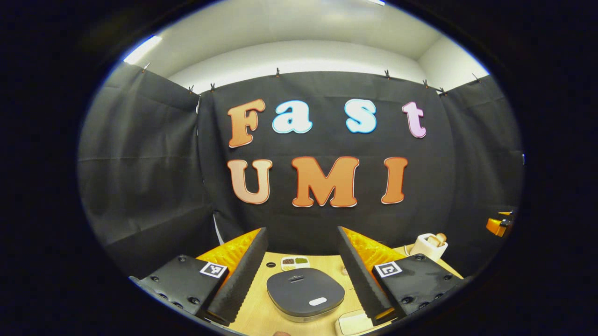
| the small divided dish at [294, 262] observed depth | 718 mm |
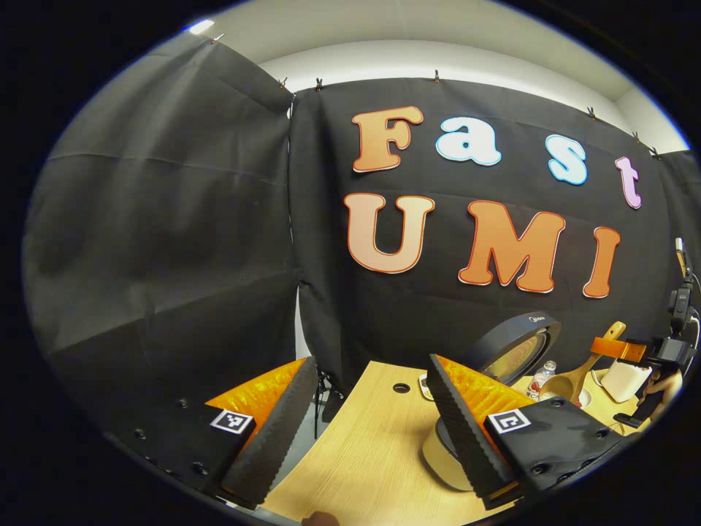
| the spot at [289, 429] observed depth | 83 mm |
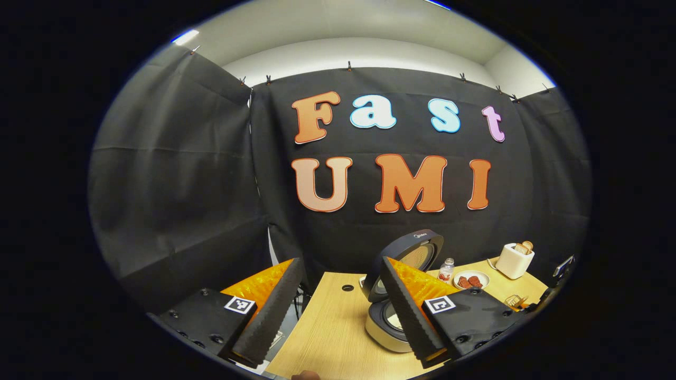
| the spot at [307, 272] observed depth | 1060 mm |
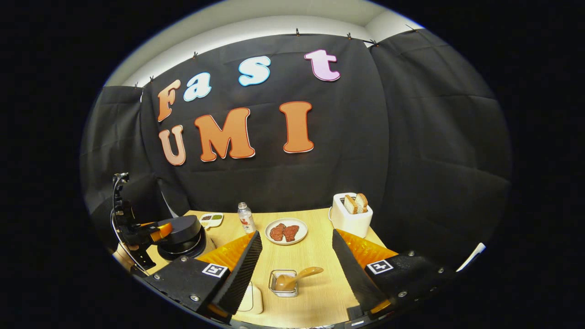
| the cooker at [182, 234] observed depth | 311 mm |
